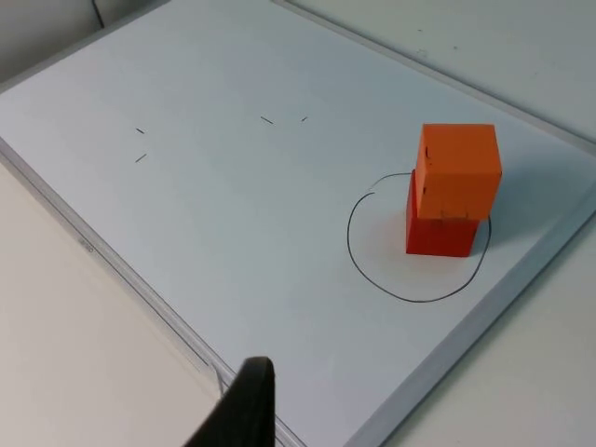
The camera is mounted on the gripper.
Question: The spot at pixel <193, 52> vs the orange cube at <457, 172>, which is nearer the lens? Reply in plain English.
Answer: The orange cube at <457, 172>.

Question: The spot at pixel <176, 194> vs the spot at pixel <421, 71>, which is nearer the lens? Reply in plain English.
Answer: The spot at pixel <176, 194>.

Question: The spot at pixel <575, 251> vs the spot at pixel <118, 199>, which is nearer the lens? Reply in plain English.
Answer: The spot at pixel <575, 251>.

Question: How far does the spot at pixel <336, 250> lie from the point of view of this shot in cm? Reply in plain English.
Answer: The camera is 47.8 cm from the spot at pixel <336, 250>.

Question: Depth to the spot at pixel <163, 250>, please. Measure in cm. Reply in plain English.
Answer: Maybe 49.6 cm.

